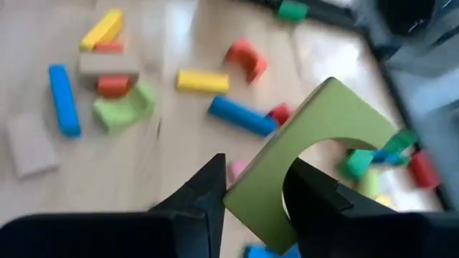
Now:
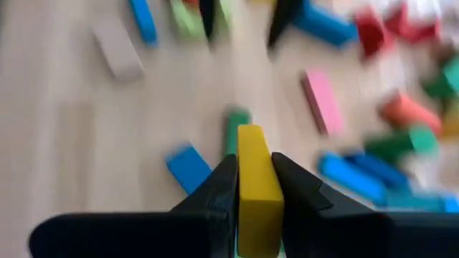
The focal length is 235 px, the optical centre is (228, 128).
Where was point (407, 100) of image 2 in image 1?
hidden
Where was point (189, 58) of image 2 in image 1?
[115, 151]
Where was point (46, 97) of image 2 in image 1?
out of view
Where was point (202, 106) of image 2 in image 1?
[124, 202]
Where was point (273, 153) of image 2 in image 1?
on the gripper
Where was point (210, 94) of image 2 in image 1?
[134, 188]
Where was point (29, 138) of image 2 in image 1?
out of view
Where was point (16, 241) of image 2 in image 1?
out of view
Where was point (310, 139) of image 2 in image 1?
[236, 229]
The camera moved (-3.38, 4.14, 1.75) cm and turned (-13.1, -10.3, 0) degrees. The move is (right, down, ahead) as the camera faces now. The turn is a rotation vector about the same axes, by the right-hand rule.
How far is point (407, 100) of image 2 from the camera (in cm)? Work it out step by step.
Match in image 1: hidden, so can't triangulate
Depth ≈ 26.9 cm
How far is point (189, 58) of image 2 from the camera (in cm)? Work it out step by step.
Match in image 1: (115, 151)
Lens distortion: small
Corrected for the turn = (115, 151) rotated by (13.1, 10.3, 0) degrees = (163, 97)
Disparity in y = 97 − 58 = 39 px
Pixels from centre = 97 − 128 = -31 px
Depth = (focal length × move down − pixels from centre × move ahead) / disparity = (235 × 4.14 − (-31) × 1.75) / 39 = (972.9 − (-54.25)) / 39 = 1027.15 / 39 = 26.3 cm
